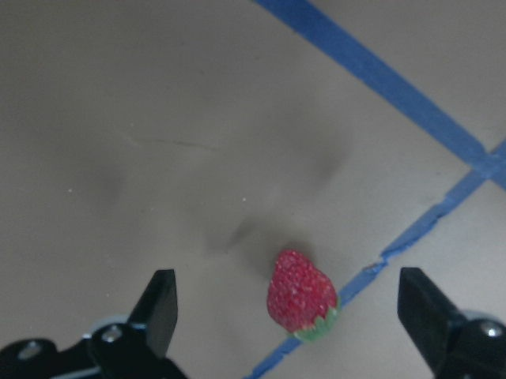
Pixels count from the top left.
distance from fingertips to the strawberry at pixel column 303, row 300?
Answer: Around 12 mm to the strawberry at pixel column 303, row 300.
